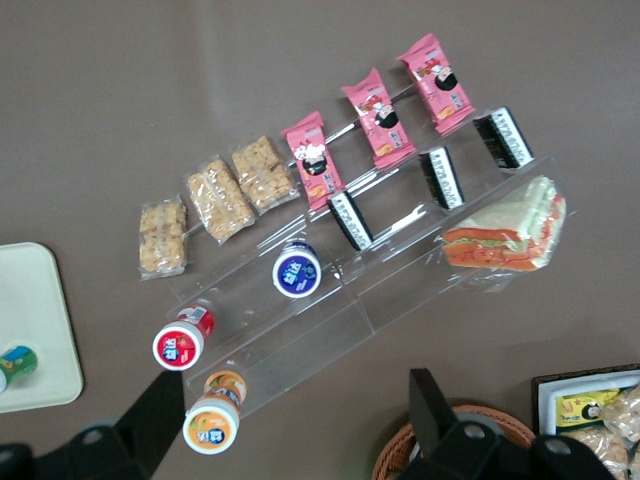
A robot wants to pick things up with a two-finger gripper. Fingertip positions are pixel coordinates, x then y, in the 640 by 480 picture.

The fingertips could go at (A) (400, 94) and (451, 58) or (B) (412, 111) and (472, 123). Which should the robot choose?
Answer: A

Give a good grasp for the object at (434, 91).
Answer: [[409, 106], [456, 74]]

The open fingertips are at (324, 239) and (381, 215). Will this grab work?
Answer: Yes

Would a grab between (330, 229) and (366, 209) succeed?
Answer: Yes

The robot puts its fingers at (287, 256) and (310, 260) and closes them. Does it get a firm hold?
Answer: No

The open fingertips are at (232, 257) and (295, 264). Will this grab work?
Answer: No

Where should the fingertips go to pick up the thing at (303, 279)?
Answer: [[267, 263], [328, 273]]

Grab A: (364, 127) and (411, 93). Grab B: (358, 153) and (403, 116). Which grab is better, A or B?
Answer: B

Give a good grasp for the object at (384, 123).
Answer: [[352, 136], [400, 113]]

